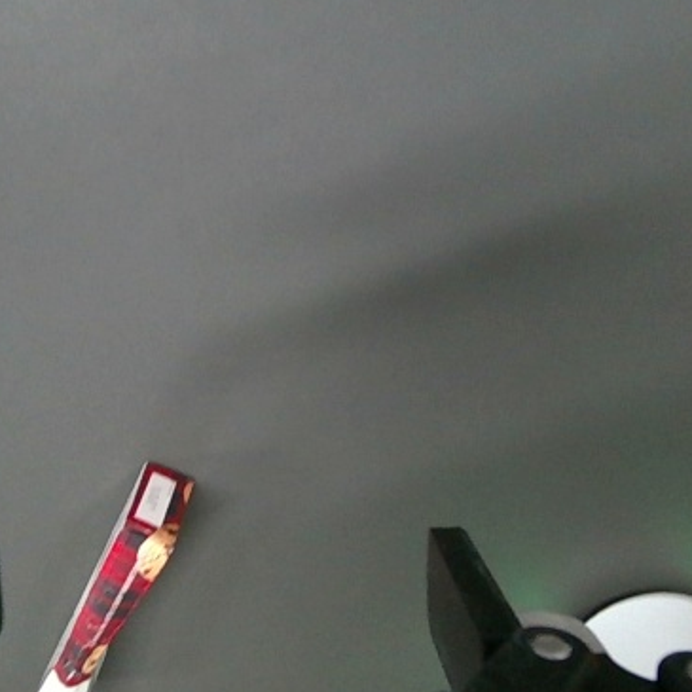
**Do you have the red cookie box in sight? (Y/N)**
Y.

